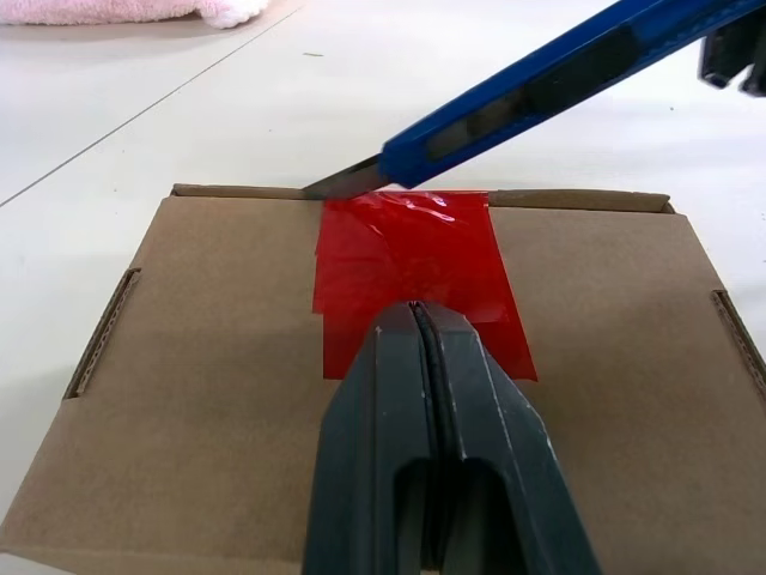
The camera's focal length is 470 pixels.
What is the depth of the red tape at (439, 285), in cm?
11.6
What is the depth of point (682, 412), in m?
0.095
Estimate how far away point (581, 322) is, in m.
0.110
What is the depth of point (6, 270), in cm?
18.3
